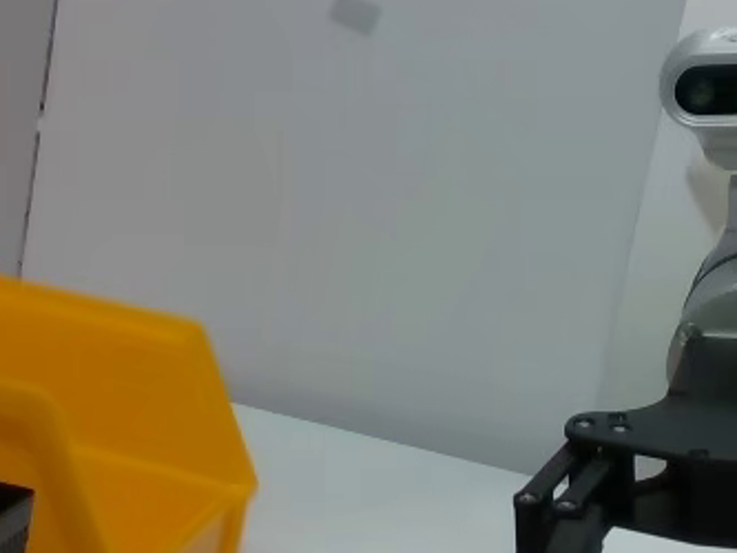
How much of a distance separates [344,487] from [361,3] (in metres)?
0.312

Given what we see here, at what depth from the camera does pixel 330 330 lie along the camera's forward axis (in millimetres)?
888

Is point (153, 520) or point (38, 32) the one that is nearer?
point (153, 520)

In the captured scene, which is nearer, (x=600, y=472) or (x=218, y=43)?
(x=600, y=472)

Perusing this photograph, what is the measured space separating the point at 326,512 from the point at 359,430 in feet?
0.650

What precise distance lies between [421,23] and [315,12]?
0.069 metres

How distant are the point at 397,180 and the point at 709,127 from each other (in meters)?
0.472

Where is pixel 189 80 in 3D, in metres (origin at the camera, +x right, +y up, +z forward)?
(-0.117, 0.128, 0.885)

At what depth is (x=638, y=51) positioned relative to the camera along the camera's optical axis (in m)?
0.828

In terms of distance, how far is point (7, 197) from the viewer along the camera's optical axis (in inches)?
34.77

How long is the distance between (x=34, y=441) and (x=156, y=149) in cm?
51.1

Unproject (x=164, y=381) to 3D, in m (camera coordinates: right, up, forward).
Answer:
(-0.080, -0.042, 0.531)

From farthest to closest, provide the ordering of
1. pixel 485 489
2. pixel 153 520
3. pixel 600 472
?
1. pixel 485 489
2. pixel 153 520
3. pixel 600 472

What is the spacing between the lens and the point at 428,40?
2.793 ft

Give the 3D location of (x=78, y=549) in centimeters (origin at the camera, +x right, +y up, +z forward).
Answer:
(-8.7, -8.3, 40.7)

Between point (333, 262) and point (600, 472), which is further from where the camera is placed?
point (333, 262)

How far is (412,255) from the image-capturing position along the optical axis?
0.871 m

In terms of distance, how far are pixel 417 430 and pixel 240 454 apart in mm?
363

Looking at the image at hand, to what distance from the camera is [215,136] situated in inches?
34.91

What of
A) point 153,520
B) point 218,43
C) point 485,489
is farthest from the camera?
point 218,43

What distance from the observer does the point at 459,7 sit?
84.5 centimetres

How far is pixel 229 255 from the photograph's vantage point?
2.937 ft

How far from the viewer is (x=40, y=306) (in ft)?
1.768
